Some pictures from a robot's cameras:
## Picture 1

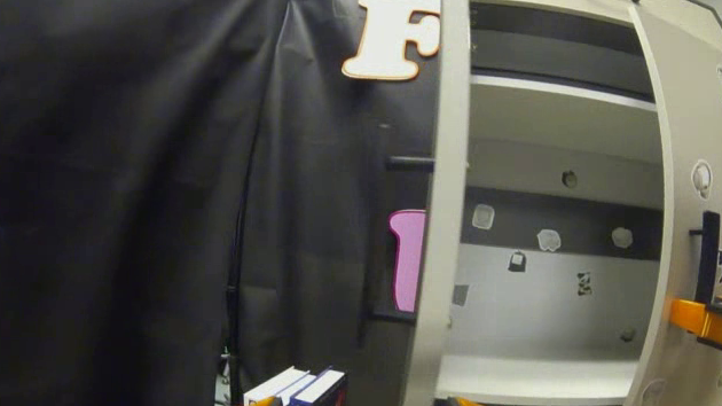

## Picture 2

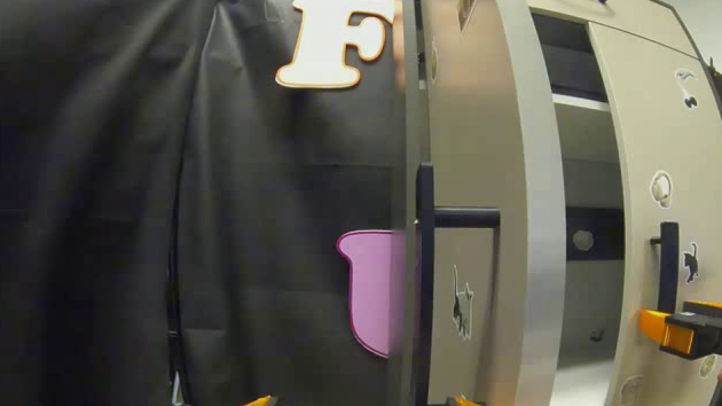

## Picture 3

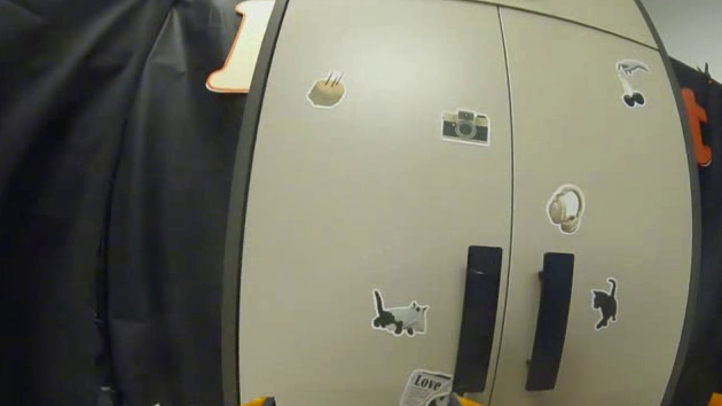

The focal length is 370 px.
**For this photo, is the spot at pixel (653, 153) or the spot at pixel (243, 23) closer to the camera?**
the spot at pixel (653, 153)

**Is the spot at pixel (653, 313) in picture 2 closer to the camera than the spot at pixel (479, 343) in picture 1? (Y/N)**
Y

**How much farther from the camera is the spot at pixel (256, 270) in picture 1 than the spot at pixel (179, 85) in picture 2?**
10.1 cm

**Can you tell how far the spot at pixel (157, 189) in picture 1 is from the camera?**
roughly 56.4 cm

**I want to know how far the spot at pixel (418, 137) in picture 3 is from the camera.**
roughly 33.7 cm

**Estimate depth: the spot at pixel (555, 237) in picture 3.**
roughly 31.5 cm

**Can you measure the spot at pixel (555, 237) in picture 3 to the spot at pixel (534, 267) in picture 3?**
roughly 4.0 cm

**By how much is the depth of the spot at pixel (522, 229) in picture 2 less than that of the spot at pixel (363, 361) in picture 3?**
18.2 cm

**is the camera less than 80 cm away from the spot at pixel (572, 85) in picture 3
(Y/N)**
Y

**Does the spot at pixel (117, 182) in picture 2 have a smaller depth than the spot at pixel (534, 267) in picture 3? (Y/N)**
N

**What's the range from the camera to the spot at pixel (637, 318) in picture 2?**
roughly 31.2 cm

